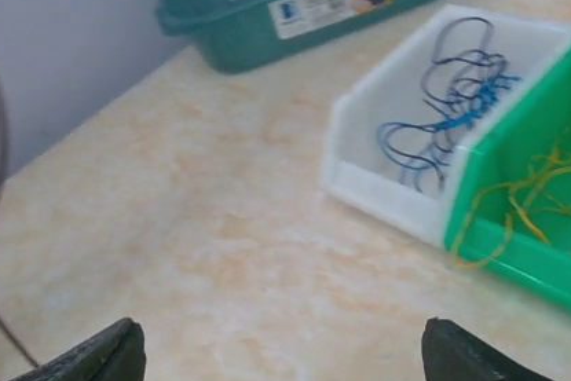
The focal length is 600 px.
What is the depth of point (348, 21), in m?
0.638
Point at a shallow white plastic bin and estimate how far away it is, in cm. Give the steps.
Location: (368, 180)
Endpoints: (364, 211), (496, 12)
Size in the image = sqrt((496 - 364)^2 + (211 - 12)^2) = 239 px
Physical size ≈ 18.6 cm
Distance from the camera = focal length * physical size / size in the image = 600 * 18.6 / 239 = 46.7 cm
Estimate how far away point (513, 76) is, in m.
0.452
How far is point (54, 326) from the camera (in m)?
0.500
